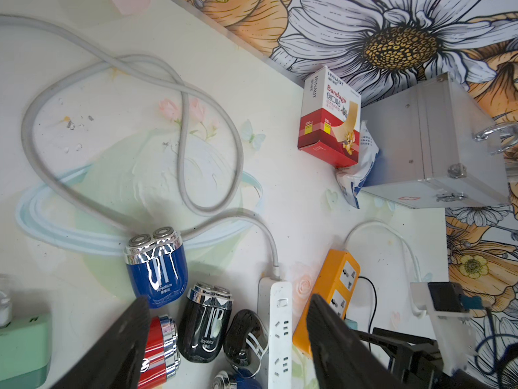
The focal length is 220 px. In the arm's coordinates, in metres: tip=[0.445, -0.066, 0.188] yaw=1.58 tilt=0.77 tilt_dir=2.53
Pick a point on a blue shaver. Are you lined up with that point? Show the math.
Blue shaver: pixel (156, 268)
Where the gripper would land if lowered vertically: (160, 256)
Error right in the picture ≈ -0.002 m
Error up in the picture ≈ -0.012 m
Picture right, in the arm's axes = (cos(yaw), sin(yaw)) = (cos(1.58), sin(1.58)) = (-0.009, 1.000)
Picture up, in the arm's axes = (-sin(yaw), cos(yaw)) = (-1.000, -0.009)
Move = error right × picture right + error up × picture up = -0.002 × (-0.009, 1.000) + (-0.012) × (-1.000, -0.009) = (0.012, -0.002) m
Target = tip + move = (0.445, -0.066) + (0.012, -0.002) = (0.457, -0.068) m
Distance to move = √(0.012² + (-0.002)²) = 0.012 m
Lined up (within 0.02 m)? 0.012 < 0.02, so yes
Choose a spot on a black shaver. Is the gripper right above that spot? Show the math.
Black shaver: pixel (205, 328)
Where the gripper would land if lowered vertically: (160, 256)
Error right in the picture ≈ 0.051 m
Error up in the picture ≈ -0.075 m
Picture right, in the arm's axes = (cos(yaw), sin(yaw)) = (cos(1.58), sin(1.58)) = (-0.009, 1.000)
Picture up, in the arm's axes = (-sin(yaw), cos(yaw)) = (-1.000, -0.009)
Move = error right × picture right + error up × picture up = 0.051 × (-0.009, 1.000) + (-0.075) × (-1.000, -0.009) = (0.075, 0.052) m
Target = tip + move = (0.445, -0.066) + (0.075, 0.052) = (0.520, -0.014) m
Distance to move = √(0.075² + 0.052²) = 0.091 m
Lined up (within 0.02 m)? 0.091 ≥ 0.02, so no
